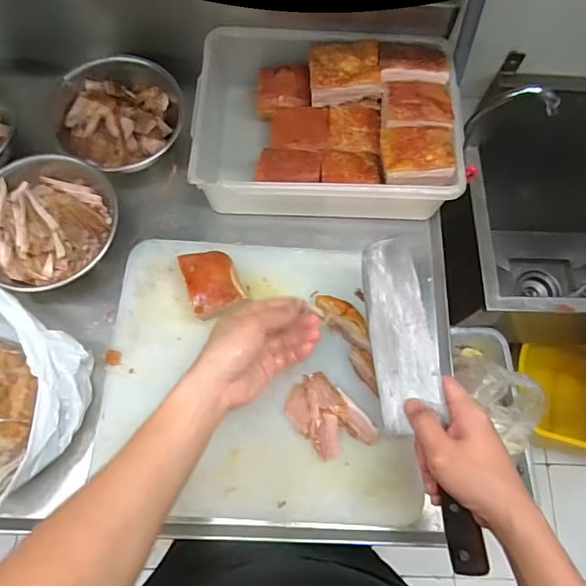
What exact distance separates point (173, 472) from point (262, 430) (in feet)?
0.59

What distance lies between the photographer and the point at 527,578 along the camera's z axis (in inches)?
14.55

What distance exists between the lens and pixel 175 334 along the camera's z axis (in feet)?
1.99

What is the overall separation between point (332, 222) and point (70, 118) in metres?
0.41

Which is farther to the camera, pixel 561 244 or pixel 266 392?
pixel 561 244

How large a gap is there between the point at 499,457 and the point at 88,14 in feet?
2.71

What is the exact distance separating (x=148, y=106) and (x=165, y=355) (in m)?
0.37

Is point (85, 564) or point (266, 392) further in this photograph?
point (266, 392)

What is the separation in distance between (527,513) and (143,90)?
28.30 inches

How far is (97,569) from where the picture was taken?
34.4 centimetres

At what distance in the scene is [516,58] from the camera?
2.458 feet

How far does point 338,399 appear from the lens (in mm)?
570

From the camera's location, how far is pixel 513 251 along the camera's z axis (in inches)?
49.82

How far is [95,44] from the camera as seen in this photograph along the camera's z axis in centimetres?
75.6

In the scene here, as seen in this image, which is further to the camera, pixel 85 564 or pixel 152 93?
pixel 152 93

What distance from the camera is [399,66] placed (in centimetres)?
64.2

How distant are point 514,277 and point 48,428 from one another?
3.697 ft

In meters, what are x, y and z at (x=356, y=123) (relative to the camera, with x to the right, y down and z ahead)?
(0.093, -0.247, 0.681)

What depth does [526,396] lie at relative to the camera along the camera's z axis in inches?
38.09

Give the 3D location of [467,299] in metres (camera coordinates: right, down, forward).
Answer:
(0.361, 0.014, 0.972)

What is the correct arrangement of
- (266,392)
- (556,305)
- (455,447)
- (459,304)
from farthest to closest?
1. (459,304)
2. (556,305)
3. (266,392)
4. (455,447)

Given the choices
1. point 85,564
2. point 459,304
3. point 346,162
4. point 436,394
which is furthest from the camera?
point 459,304

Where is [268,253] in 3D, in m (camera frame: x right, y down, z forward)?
(-0.034, -0.055, 0.655)
